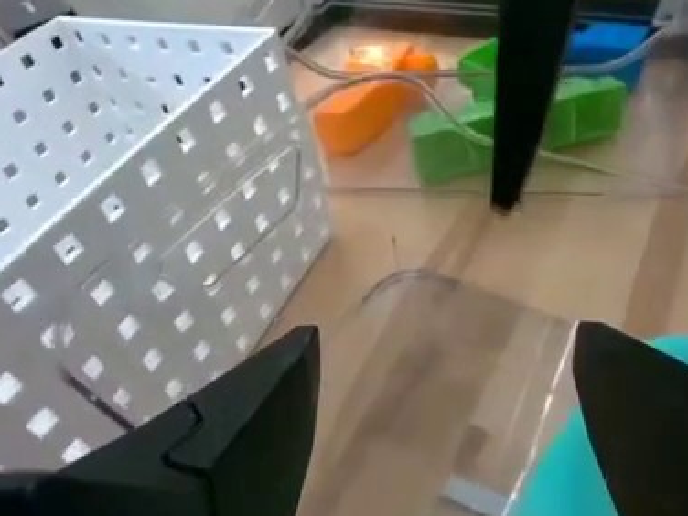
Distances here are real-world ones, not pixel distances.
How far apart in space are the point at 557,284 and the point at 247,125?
0.537ft

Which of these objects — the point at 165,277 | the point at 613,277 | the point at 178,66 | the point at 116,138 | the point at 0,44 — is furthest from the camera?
the point at 0,44

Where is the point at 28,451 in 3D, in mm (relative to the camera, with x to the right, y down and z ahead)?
(-99, 61, 197)

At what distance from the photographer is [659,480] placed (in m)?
0.07

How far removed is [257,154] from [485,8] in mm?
304

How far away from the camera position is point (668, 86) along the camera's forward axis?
0.37 meters

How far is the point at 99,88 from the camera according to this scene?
349 mm

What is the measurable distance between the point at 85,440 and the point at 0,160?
172mm

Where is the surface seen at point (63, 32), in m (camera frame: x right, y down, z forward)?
(-0.149, -0.121, 0.326)

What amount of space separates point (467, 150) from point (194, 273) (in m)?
0.18

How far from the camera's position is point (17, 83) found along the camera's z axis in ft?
1.02

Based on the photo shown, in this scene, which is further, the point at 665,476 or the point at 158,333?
the point at 158,333

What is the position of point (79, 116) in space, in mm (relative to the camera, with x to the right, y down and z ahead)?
(-148, -80, 345)

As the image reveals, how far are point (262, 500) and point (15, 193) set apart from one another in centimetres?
30.2

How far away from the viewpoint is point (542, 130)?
97mm

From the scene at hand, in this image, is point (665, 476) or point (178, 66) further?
point (178, 66)

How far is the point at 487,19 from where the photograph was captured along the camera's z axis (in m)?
0.46

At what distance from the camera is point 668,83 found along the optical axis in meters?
0.38

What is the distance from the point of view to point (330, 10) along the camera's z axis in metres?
0.53

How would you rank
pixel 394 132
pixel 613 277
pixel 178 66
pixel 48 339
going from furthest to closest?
pixel 394 132
pixel 178 66
pixel 613 277
pixel 48 339

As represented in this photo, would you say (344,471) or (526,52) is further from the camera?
(344,471)

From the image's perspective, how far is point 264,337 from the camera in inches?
11.80

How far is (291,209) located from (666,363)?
0.760 feet
